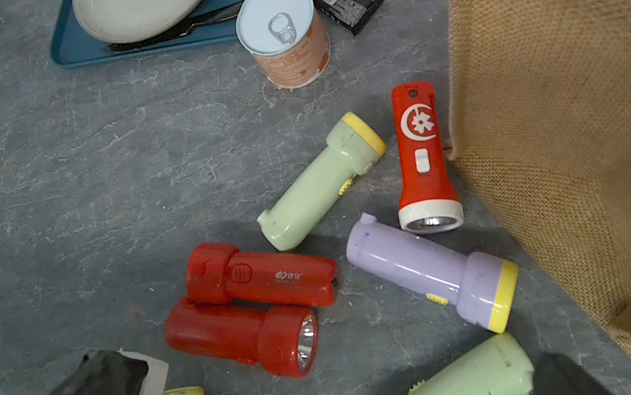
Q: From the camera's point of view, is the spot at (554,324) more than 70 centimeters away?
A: No.
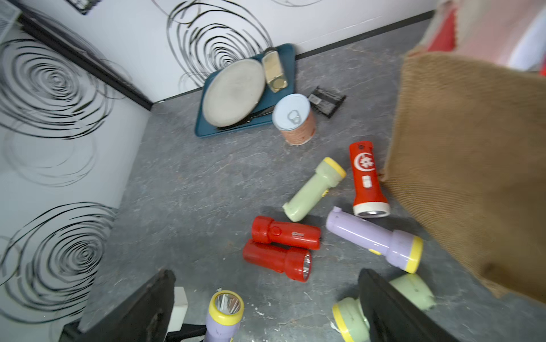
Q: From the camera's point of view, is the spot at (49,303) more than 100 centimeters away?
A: No.
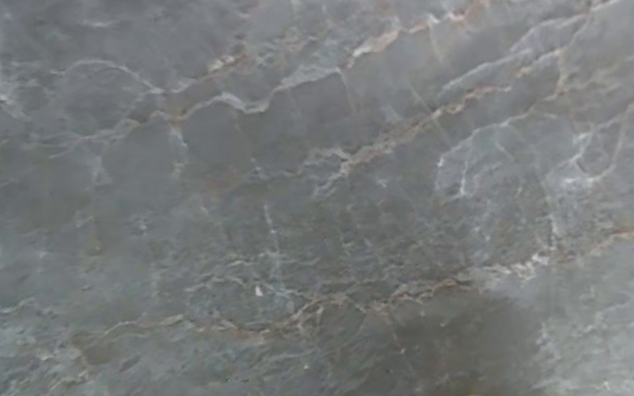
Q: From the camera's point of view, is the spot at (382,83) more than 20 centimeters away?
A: No.
